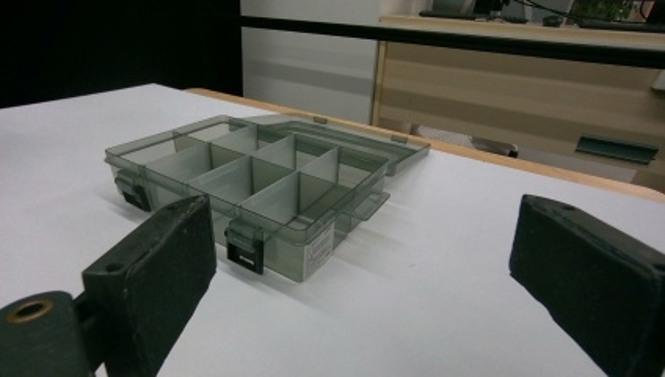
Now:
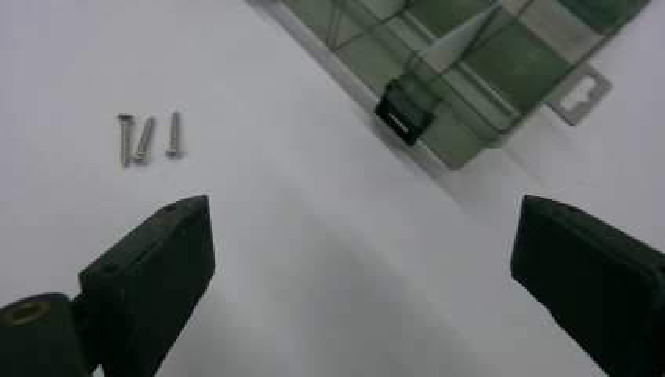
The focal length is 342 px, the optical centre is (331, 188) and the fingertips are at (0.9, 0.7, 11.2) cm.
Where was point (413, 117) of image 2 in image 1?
[248, 247]
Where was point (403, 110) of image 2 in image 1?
[240, 245]
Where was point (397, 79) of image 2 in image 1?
[231, 226]
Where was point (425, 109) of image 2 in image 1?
[252, 237]
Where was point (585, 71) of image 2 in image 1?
[369, 191]
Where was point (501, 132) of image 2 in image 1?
[304, 231]
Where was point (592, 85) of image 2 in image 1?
[376, 197]
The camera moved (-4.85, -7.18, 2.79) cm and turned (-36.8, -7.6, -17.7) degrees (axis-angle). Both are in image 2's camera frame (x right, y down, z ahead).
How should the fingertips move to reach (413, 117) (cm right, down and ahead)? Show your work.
In image 1: (248, 247)
Lens distortion: small
With the camera's turn undone = (248, 247) rotated by (36.8, 7.6, 17.7) degrees = (310, -7)
Shift in y = -7 - 117 = -124 px
Pixels from centre = -7 - 188 = -195 px
Depth = (focal length * move down - pixels from centre * move ahead) / shift = (342 * (-7.18) - (-195) * 2.79) / (-124) = (-2455.56 - (-544.05)) / (-124) = -1911.51 / (-124) = 15.4 cm
Right of the camera = (x - centre x) * depth / focal length = (413 - 331) * 15.4 / 342 = 3.7 cm
Down from the camera = (y - centre y) * depth / focal length = (117 - 188) * 15.4 / 342 = -3.2 cm
From the fingertips = (right, down, depth) - fingertips = (3.7, -3.2, 15.4) - (0.9, 0.7, 11.2) = (2.8, -3.9, 4.2) cm
Between the fingers? no
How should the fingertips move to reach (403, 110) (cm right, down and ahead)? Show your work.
In image 1: (240, 245)
Lens distortion: small
With the camera's turn undone = (240, 245) rotated by (36.8, 7.6, 17.7) degrees = (302, -12)
Shift in y = -12 - 110 = -122 px
Pixels from centre = -12 - 188 = -200 px
Depth = (focal length * move down - pixels from centre * move ahead) / shift = (342 * (-7.18) - (-200) * 2.79) / (-122) = (-2455.56 - (-558)) / (-122) = -1897.56 / (-122) = 15.6 cm
Right of the camera = (x - centre x) * depth / focal length = (403 - 331) * 15.6 / 342 = 3.3 cm
Down from the camera = (y - centre y) * depth / focal length = (110 - 188) * 15.6 / 342 = -3.6 cm
From the fingertips = (right, down, depth) - fingertips = (3.3, -3.6, 15.6) - (0.9, 0.7, 11.2) = (2.4, -4.3, 4.4) cm
Between the fingers? no
